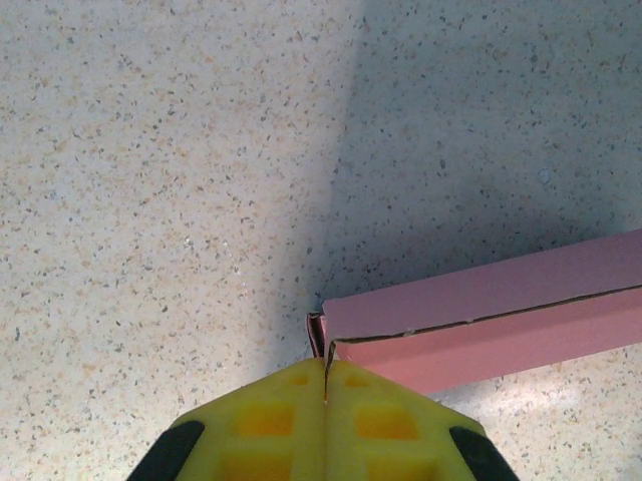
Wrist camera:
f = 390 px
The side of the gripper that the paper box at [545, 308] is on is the right.
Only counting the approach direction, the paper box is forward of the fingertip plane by 33 mm.
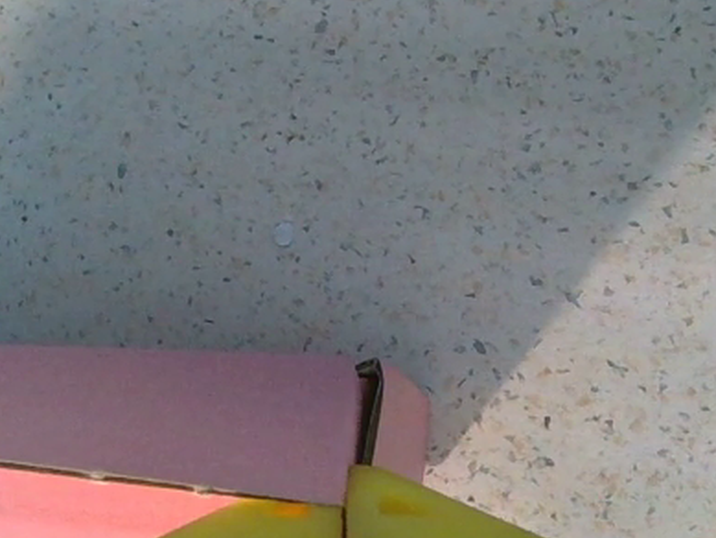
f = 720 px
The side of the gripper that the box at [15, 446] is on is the left.
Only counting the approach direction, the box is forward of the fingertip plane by 10 mm.
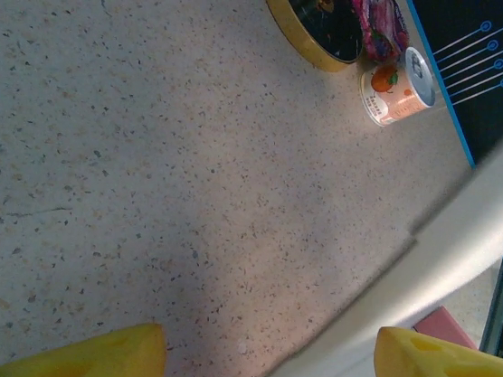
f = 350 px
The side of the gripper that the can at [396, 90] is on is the right.
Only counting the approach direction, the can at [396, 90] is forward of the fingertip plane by 365 mm.
